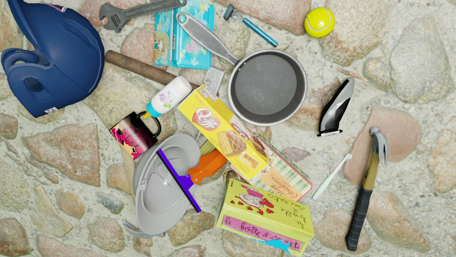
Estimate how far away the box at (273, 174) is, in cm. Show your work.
Opposite edges: (256, 137), (312, 185)
Actual size: about 19.2 cm
Size in the image = sqrt((312 - 256)^2 + (185 - 137)^2) = 74 px
Focal length: about 330 px
Depth = focal length * actual size / size in the image = 330 * 19.2 / 74 = 85.6 cm
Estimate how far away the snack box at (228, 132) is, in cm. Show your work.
Opposite edges: (190, 93), (263, 169)
Actual size: about 24.3 cm
Size in the image = sqrt((263 - 190)^2 + (169 - 93)^2) = 105 px
Depth = focal length * actual size / size in the image = 330 * 24.3 / 105 = 76.4 cm
